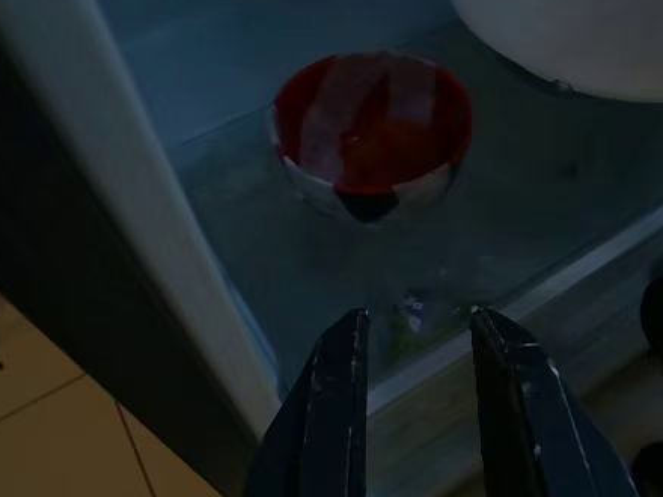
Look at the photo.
distant one of pixel [94, 113], pixel [321, 185]	Pixel [321, 185]
Distance (pixel [321, 185], pixel [5, 47])	26.8cm
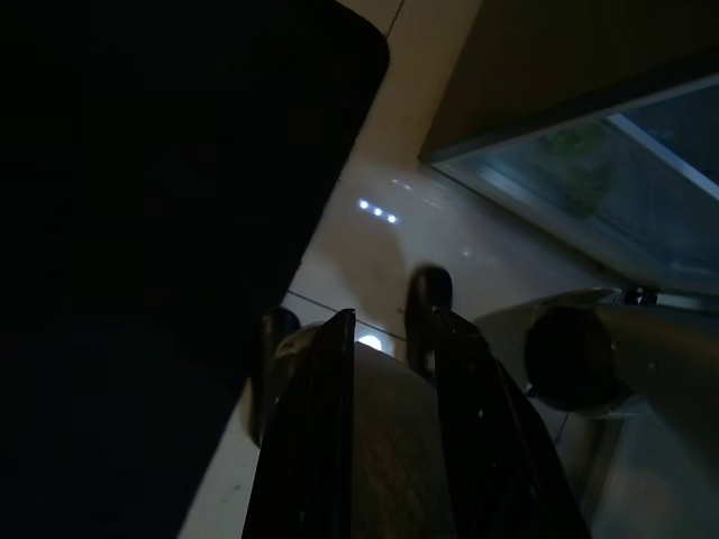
distant one of pixel [490, 124], pixel [369, 240]	Pixel [369, 240]
Distance (pixel [369, 240], pixel [385, 91])	21.6cm
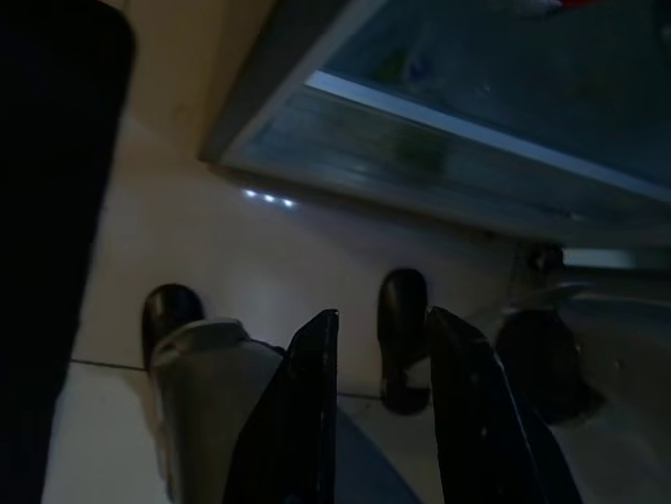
distant one of pixel [191, 166], pixel [550, 156]	Pixel [191, 166]
Distance (pixel [191, 166], pixel [550, 156])	38.4cm
